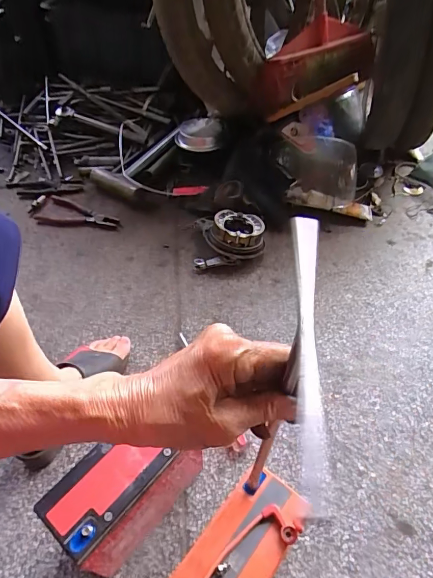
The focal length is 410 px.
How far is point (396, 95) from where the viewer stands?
93.8cm

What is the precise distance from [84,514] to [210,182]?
0.847 metres

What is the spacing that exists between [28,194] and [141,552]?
869 mm

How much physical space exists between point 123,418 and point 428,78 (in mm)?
982

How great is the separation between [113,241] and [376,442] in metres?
0.668

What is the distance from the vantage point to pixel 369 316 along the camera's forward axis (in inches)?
32.21

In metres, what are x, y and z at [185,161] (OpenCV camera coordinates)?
(-0.086, -0.350, 1.116)

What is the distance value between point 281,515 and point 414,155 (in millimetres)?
1172

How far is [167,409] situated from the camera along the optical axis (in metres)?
0.243

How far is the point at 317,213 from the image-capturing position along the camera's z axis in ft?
3.253

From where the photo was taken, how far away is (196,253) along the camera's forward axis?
2.966 feet

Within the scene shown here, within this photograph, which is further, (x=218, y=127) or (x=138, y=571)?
(x=218, y=127)

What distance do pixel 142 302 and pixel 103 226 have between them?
0.859ft

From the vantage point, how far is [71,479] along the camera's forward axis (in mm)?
445

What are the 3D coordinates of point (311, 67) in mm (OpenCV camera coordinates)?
(251, -586, 1077)

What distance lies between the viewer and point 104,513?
423 millimetres

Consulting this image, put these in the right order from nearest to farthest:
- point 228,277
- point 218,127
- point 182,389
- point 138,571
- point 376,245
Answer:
point 182,389 → point 138,571 → point 228,277 → point 376,245 → point 218,127

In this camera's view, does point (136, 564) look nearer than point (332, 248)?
Yes

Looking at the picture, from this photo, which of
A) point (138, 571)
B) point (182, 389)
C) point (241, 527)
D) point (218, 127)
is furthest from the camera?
point (218, 127)

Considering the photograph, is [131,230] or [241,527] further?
[131,230]

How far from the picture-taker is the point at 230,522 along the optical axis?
420 millimetres

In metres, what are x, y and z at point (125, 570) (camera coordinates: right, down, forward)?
(-0.120, 0.368, 0.533)

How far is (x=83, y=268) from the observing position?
88.6 centimetres
